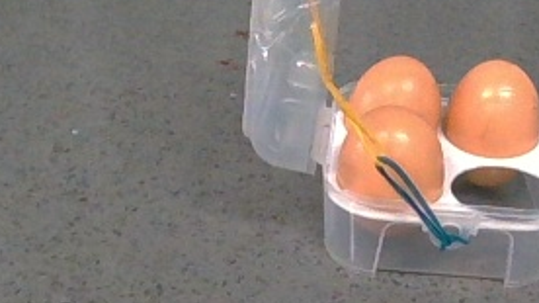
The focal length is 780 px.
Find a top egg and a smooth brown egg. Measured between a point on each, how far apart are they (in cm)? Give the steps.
Top egg: pixel (399, 81), depth ≈ 33.0 cm
Smooth brown egg: pixel (403, 133), depth ≈ 29.7 cm
Difference across the image ≈ 2.4 cm
Depth difference = 33.0 - 29.7 = 3.3 cm
Distance = √(difference across the image² + depth difference²) = √(2.4² + 3.3²) = 4.1 cm
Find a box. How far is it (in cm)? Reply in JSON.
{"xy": [508, 225], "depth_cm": 29.4}
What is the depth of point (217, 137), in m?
0.397
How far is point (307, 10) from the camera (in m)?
0.276
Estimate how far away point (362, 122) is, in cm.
30.3
